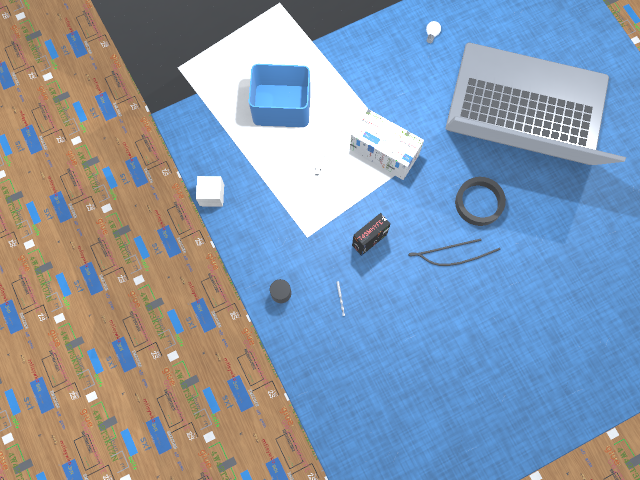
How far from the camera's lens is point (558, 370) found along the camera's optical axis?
1318 mm

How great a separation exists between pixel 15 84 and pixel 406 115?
1.39 m

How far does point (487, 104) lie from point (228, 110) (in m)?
0.54

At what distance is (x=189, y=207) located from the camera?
6.883ft

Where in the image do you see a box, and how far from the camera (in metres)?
(385, 144), 1.364 metres

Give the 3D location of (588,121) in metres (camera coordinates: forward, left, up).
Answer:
(1.445, -0.558, 0.246)

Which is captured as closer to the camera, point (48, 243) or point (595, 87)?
point (595, 87)

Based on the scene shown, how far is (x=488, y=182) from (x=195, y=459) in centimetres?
110.7

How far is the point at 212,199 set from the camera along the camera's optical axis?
1369 millimetres

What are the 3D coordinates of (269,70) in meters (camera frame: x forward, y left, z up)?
(1.421, 0.103, 0.347)

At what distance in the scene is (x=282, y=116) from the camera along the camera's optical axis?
1.41 metres

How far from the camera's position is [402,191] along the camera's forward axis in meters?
1.42

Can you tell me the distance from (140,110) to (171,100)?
11.9 cm

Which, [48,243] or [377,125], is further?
[48,243]

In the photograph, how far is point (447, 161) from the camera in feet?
4.71

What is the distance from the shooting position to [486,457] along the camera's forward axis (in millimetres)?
1276

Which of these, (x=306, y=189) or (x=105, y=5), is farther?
(x=105, y=5)

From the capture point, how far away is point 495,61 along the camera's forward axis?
4.870ft
